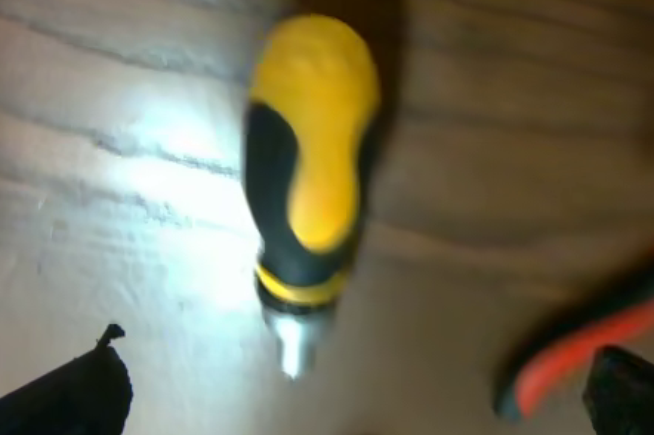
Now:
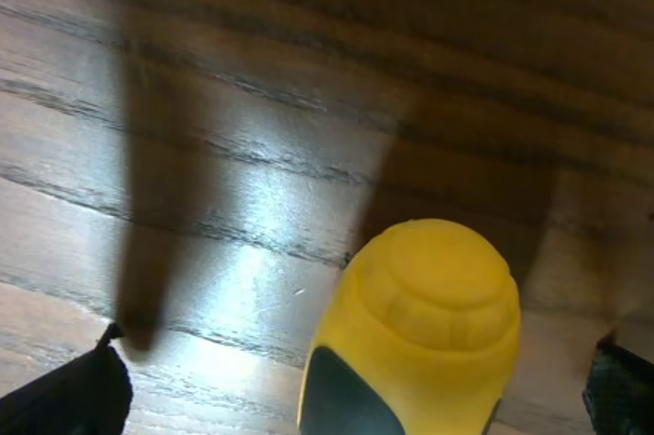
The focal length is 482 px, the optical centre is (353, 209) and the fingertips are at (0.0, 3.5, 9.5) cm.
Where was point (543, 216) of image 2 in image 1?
[400, 37]
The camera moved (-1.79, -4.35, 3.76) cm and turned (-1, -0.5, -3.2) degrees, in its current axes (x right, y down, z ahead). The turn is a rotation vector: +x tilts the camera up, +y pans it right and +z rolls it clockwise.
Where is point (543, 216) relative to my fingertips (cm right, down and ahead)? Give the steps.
Same point in image 1: (400, 37)
Lens distortion: small
Without the rotation = (400, 37) rotated by (1, 0.5, 3.2) degrees = (414, 30)
Disparity in y = 30 − 216 = -186 px
Pixels from centre = 30 − 209 = -179 px
Depth = (focal length × move down − pixels from centre × move ahead) ÷ disparity = (482 × (-4.35) − (-179) × 3.76) ÷ (-186) = (-2096.7 − (-673.04)) ÷ (-186) = -1423.66 ÷ (-186) = 7.7 cm
Right of the camera = (x − centre x) × depth ÷ focal length = (543 − 353) × 7.7 ÷ 482 = 3.0 cm
Down from the camera = (y − centre y) × depth ÷ focal length = (216 − 209) × 7.7 ÷ 482 = 0.1 cm
Offset = (right, down, depth) − fingertips = (3.0, 0.1, 7.7) − (0.0, 3.5, 9.5) = (3.0, -3.4, -1.8) cm
Would the fingertips close on that exact spot? no
